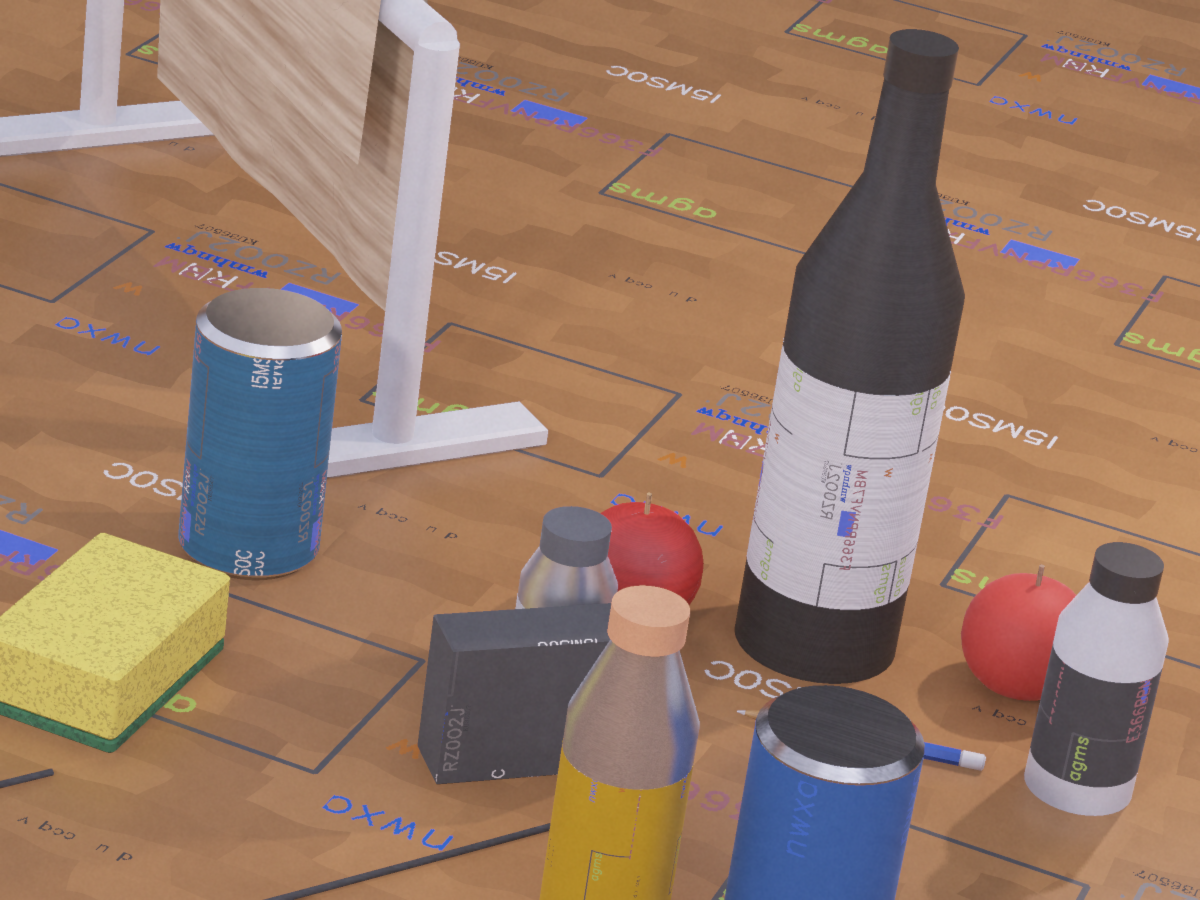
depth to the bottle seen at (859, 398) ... 1.58 m
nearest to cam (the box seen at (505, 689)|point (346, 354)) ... the box seen at (505, 689)
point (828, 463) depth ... 1.59 m
